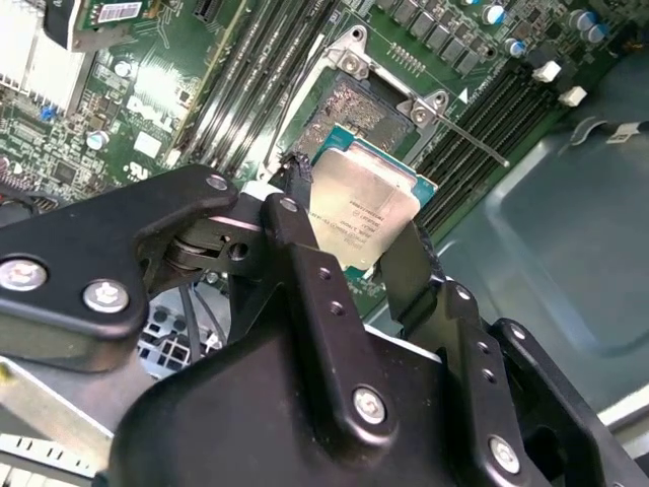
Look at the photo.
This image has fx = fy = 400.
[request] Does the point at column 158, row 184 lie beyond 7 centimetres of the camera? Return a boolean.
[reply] true
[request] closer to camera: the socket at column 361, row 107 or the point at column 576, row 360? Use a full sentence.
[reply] Of the point at column 576, row 360 and the socket at column 361, row 107, the one nearer the lens is the point at column 576, row 360.
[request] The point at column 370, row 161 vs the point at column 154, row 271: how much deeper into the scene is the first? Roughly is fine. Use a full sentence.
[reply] The point at column 370, row 161 is more remote from the camera than the point at column 154, row 271 by 5 centimetres.
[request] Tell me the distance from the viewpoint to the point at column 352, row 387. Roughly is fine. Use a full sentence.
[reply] The camera's distance to the point at column 352, row 387 comes out to 7 centimetres.
